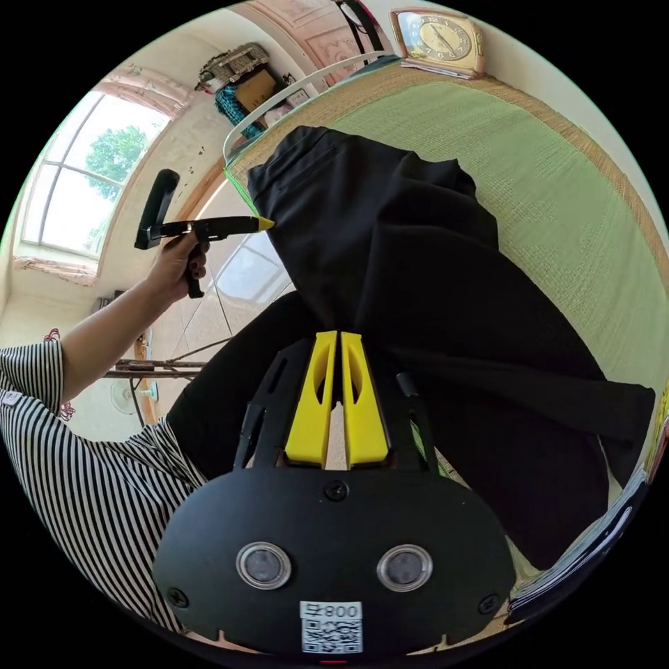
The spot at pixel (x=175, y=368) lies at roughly 0.892 m from the camera.
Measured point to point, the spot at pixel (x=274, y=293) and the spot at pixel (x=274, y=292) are 0.005 m apart.
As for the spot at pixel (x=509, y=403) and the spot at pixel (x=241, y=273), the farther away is the spot at pixel (x=241, y=273).
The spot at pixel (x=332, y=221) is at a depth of 0.248 m.
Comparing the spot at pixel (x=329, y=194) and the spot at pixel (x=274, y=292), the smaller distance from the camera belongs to the spot at pixel (x=329, y=194).
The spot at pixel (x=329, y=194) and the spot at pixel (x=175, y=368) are 1.189 m apart.
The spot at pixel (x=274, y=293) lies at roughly 1.106 m from the camera.
